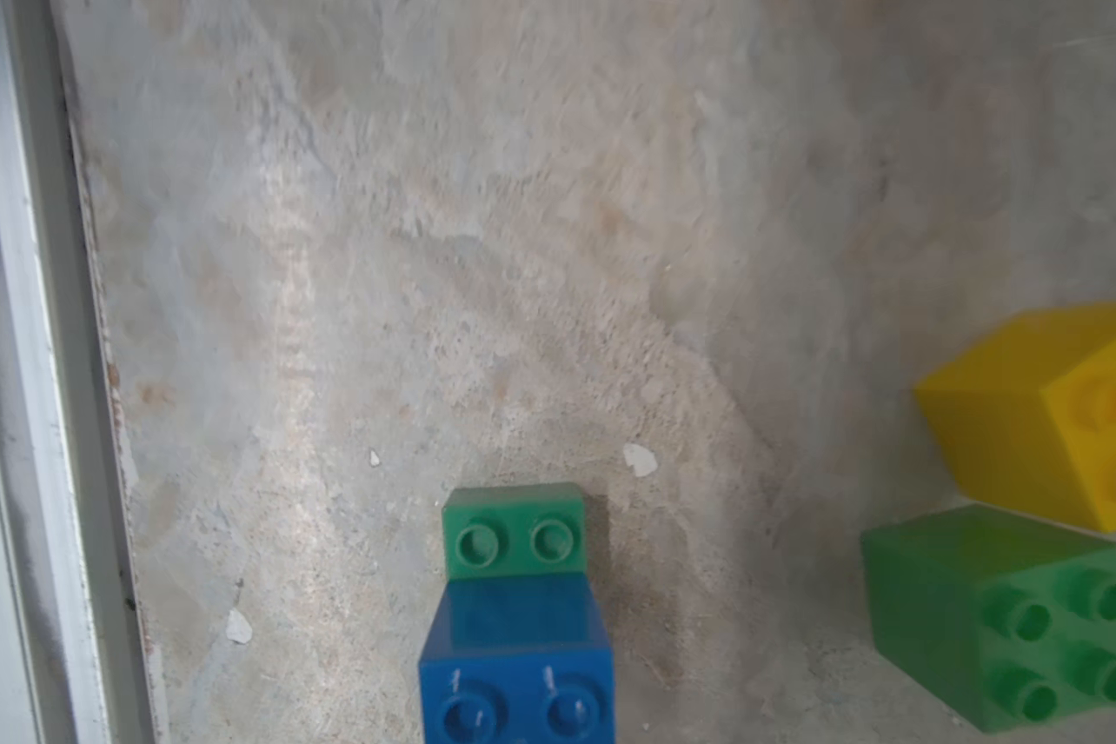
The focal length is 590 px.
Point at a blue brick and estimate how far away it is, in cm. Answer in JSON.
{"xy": [520, 731], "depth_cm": 9.5}
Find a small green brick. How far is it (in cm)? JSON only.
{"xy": [998, 614], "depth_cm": 11.5}
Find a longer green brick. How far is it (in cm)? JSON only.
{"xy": [515, 531], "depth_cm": 12.9}
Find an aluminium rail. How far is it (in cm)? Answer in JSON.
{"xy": [3, 457], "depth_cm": 14.2}
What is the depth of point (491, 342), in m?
0.142
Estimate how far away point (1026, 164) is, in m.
0.139
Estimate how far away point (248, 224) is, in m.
0.136
